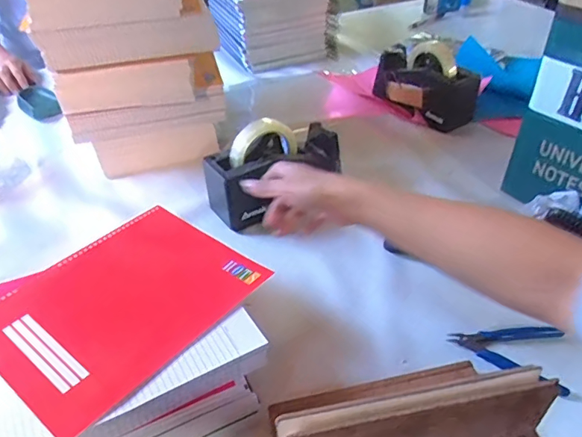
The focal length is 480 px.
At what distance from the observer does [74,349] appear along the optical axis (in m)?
0.44

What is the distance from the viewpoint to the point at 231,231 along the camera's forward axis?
688mm

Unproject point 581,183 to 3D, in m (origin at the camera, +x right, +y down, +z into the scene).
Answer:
(0.369, -0.043, 0.612)

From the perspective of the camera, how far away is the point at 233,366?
427mm

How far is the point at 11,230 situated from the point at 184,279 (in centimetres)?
35.0

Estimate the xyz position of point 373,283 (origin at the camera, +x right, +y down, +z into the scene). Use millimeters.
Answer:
(104, 82, 595)

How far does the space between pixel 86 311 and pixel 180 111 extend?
1.282 feet

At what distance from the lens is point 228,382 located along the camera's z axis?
428mm

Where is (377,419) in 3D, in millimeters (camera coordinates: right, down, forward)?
(60, 141, 323)

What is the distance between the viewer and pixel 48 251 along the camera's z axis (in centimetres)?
67.3

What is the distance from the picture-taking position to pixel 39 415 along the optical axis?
0.38 meters

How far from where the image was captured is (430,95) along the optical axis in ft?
2.85

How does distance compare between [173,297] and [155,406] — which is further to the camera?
[173,297]

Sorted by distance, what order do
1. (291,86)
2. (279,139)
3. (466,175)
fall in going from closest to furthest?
(279,139) < (466,175) < (291,86)

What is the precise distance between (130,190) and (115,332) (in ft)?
1.24

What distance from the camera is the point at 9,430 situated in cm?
37.3

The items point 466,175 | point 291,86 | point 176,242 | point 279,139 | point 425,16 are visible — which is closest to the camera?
point 176,242

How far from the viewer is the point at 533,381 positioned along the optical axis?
1.107ft

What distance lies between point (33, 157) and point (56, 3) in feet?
1.09

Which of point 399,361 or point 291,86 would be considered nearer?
point 399,361

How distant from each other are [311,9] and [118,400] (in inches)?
35.99

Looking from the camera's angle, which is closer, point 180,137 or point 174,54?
point 174,54
